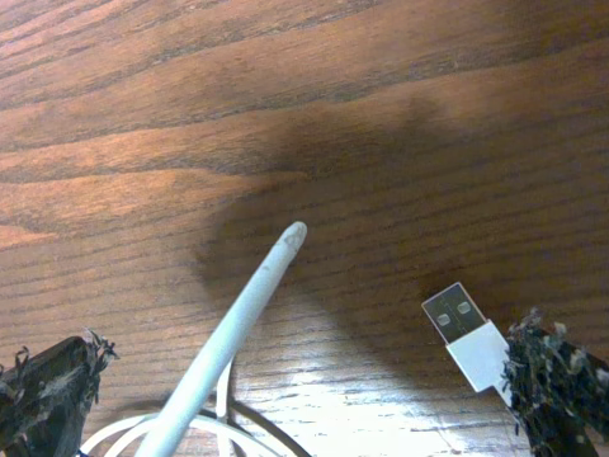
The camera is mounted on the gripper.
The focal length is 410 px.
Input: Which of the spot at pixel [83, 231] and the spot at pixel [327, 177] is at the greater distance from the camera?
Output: The spot at pixel [83, 231].
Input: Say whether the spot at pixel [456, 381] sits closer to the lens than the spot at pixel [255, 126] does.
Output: Yes.
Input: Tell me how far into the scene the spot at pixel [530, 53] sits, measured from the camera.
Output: 11.0 cm.
